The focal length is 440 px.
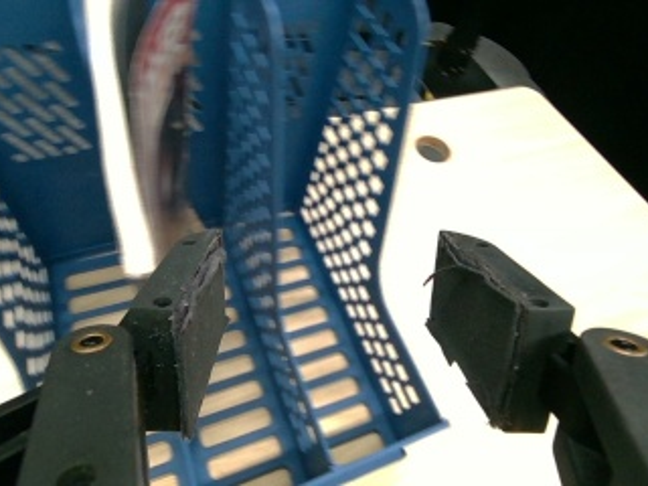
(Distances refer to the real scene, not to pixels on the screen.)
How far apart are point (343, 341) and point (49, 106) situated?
0.986 ft

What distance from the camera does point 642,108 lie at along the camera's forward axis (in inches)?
51.47

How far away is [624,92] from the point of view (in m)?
1.35

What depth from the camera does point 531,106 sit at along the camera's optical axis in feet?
2.27

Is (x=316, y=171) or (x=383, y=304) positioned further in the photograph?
(x=316, y=171)

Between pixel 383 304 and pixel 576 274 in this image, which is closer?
pixel 383 304

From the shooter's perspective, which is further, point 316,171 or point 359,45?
point 316,171

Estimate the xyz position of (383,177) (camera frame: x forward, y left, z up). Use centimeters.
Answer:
(30.5, -4.0, 4.5)

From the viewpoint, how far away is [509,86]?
5.550 feet

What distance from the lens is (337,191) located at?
1.255 feet

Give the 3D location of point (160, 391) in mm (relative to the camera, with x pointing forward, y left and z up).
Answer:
(74, 28, -26)

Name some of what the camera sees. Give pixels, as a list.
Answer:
- blurred magazine (163, 130)

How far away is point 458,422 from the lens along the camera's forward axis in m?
0.40

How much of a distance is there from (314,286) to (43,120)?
270 mm

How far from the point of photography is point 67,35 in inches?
9.44

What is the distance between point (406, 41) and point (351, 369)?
0.897 ft

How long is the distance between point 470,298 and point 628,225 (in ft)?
2.00

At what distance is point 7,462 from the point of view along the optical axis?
5.7cm
